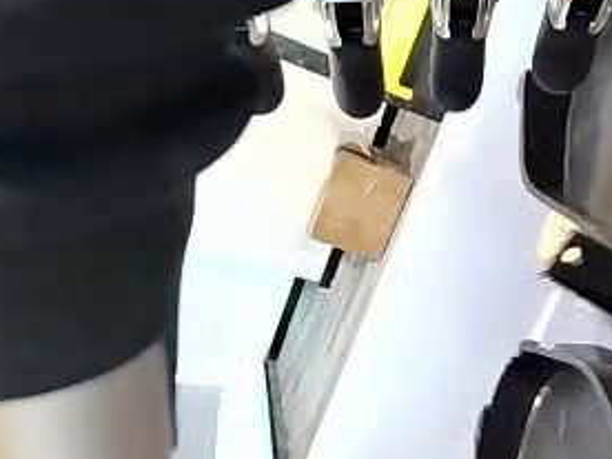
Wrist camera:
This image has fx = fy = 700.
How far does point (251, 43) lie from the point of view of this shot? -> Somewhere near 6.5 cm.
Roughly how far is point (178, 249) from point (76, 194) in the actual scene? -> Around 1.2 cm.
How far away from the viewer does point (249, 94) sit? -> 6.3 cm or so.
Next, the distance between point (171, 331) and point (120, 80). -> Estimated: 2.5 cm.
What depth would a depth sensor at the camera report for point (178, 249)? -> Depth: 6.4 cm.
Point (171, 331) — depth? -> Its depth is about 6.7 cm.
please estimate depth for point (3, 309) -> The camera is 5.7 cm from point (3, 309).
What is the true 3D distance from point (249, 94) to point (3, 309)? -> It comes to 2.6 cm.
